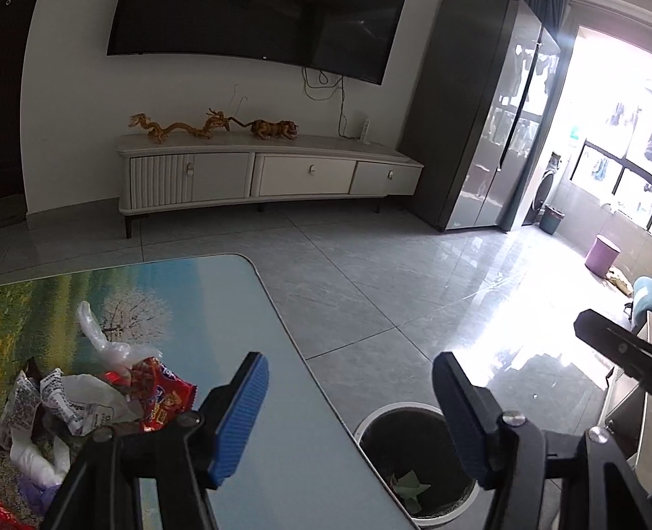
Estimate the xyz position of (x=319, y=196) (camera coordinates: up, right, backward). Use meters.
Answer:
(0.385, -0.038, -1.728)

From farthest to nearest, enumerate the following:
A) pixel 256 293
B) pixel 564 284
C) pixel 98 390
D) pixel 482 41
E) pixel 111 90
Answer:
pixel 564 284
pixel 482 41
pixel 111 90
pixel 256 293
pixel 98 390

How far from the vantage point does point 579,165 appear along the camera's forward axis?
2.864 metres

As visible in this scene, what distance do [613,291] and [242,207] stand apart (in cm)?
341.0

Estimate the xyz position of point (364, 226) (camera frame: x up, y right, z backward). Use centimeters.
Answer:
(22.8, 22.1, -182.2)

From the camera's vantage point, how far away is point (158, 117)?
48.50 inches

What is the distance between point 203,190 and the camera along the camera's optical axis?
4.363ft

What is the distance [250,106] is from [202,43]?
1.478 ft

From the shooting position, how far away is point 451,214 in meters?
1.952

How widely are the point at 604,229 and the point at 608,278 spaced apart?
0.778 m

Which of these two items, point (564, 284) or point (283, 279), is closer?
point (283, 279)

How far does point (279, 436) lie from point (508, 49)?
2134mm

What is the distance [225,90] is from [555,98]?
2.525m

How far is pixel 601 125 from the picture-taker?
2.425m

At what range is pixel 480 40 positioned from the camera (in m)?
1.433

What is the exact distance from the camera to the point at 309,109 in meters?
1.677

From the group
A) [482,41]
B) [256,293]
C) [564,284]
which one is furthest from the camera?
[564,284]

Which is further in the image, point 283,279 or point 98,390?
point 283,279

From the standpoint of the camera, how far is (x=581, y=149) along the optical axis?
2.774 metres

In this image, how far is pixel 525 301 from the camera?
1.523 meters

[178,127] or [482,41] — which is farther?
[482,41]

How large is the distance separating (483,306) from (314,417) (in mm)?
1351

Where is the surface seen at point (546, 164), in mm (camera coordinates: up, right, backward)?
(991, 2086, -2342)
